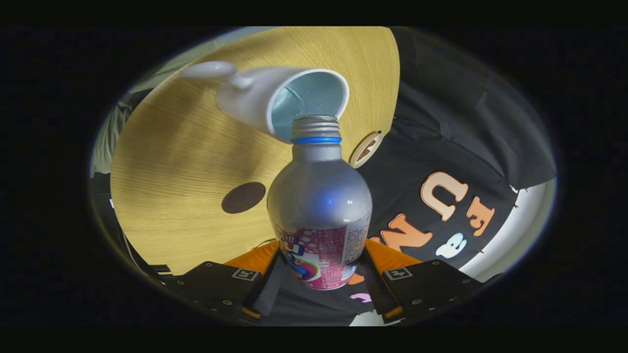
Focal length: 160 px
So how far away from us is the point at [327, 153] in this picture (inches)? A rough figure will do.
From where the picture was taken, the point at [327, 153] is about 4 inches away.
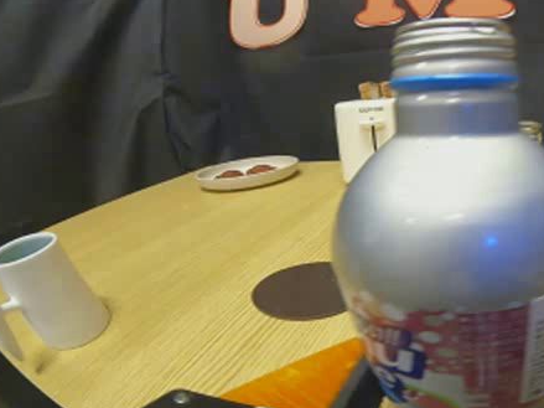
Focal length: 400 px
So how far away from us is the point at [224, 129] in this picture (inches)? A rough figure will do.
From where the picture was taken, the point at [224, 129] is about 49 inches away.
